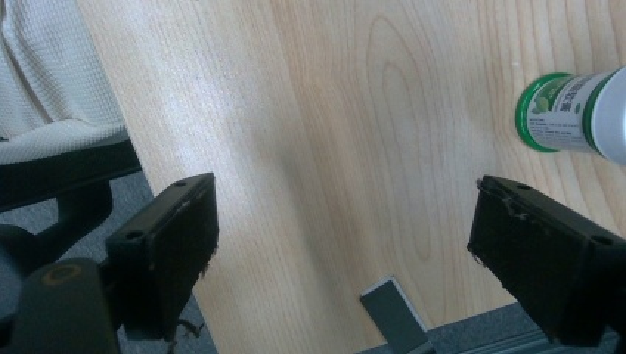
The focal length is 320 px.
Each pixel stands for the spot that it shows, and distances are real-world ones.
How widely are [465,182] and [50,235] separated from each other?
0.371 m

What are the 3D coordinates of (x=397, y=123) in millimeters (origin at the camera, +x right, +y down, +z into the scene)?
(42, -26, 156)

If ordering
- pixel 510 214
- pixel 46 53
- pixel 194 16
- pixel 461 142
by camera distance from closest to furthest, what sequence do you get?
pixel 510 214 < pixel 194 16 < pixel 461 142 < pixel 46 53

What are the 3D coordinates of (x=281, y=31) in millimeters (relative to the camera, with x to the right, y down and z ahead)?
(-14, -65, 144)

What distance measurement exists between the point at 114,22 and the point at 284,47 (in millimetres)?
74

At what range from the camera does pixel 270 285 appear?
0.167m

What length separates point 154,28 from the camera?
140mm

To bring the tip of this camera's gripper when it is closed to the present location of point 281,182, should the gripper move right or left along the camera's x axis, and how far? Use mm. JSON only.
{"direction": "left", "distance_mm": 24}

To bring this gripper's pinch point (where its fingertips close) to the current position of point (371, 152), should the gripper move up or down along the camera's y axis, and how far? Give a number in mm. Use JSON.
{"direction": "up", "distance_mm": 18}

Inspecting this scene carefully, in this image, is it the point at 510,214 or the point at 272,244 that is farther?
the point at 272,244

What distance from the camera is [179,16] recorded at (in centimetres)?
13.9

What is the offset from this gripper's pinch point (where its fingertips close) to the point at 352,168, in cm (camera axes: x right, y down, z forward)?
(1.1, -1.0, 4.7)

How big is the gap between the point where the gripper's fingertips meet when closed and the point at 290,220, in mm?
55

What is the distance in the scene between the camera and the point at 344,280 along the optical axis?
170 mm

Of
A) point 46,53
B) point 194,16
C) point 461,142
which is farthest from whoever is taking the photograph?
point 46,53

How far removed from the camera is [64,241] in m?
0.309

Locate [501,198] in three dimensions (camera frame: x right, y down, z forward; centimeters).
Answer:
(5.0, 0.6, 8.5)

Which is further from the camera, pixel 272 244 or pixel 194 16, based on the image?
pixel 272 244

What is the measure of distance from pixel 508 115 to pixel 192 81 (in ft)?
0.506

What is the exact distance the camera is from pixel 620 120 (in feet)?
0.361

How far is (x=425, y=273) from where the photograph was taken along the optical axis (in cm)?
17.3

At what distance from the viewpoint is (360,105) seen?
153mm

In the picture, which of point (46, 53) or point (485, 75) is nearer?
point (485, 75)

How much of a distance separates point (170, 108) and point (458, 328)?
98.9 cm

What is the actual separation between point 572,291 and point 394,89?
0.365 ft

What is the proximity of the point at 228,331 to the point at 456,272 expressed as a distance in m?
0.128

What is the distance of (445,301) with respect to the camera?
0.178m
